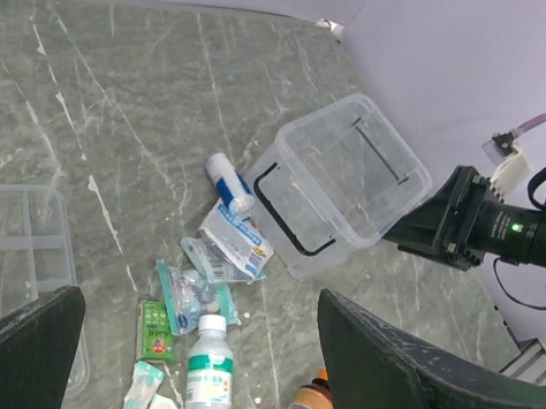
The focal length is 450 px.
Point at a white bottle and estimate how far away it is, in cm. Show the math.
Location: (209, 400)
Edge pixels: (187, 367), (231, 369)
Apparent size = √((231 − 187)² + (369 − 367)²) = 44 px
Real size ≈ 4.2 cm
Distance = focal length × real size ÷ apparent size = 450 × 4.2 ÷ 44 = 43.0 cm
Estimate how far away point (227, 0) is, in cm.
76.6
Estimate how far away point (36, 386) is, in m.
0.114
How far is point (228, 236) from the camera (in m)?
0.516
